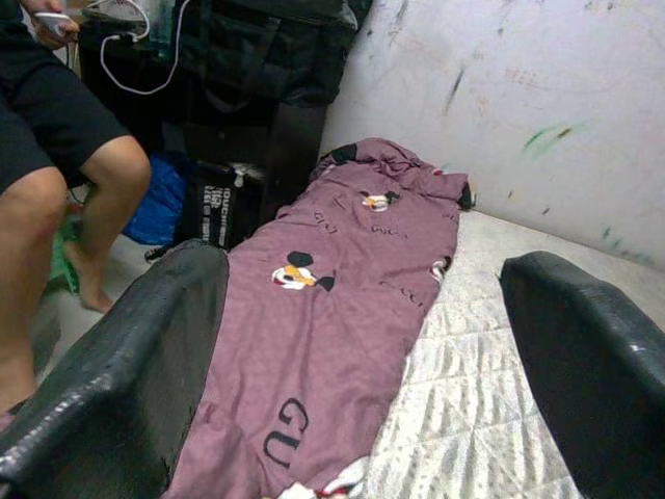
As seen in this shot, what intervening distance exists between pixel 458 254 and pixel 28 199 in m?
0.933

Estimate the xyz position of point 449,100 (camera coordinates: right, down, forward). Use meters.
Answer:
(0.363, -0.450, 1.319)

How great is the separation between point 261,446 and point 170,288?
0.481 meters

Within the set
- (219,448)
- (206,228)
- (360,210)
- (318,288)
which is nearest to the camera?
(219,448)

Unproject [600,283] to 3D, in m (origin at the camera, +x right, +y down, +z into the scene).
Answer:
(0.048, 0.007, 0.076)

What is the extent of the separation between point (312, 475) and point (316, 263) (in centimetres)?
46.3

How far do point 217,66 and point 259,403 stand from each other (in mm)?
883

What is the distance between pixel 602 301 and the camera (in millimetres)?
72

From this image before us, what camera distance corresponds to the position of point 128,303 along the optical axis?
0.220 ft

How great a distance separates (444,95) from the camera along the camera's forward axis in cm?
131.8

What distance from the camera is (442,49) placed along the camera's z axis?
127.3 centimetres

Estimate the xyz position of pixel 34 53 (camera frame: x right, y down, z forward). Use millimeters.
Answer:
(-634, -407, 904)

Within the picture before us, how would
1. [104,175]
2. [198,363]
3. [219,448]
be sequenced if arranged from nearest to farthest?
[198,363] → [219,448] → [104,175]

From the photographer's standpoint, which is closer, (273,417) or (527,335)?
(527,335)

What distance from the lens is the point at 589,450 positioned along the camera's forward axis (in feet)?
0.233

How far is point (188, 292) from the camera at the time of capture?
2.90 inches

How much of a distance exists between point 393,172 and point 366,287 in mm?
620

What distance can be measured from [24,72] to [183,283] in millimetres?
1068

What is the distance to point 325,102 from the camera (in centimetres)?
120.5

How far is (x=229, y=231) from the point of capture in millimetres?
1359

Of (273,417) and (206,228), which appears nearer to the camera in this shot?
(273,417)

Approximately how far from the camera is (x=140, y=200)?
0.999 meters

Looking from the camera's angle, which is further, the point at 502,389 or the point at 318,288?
the point at 318,288
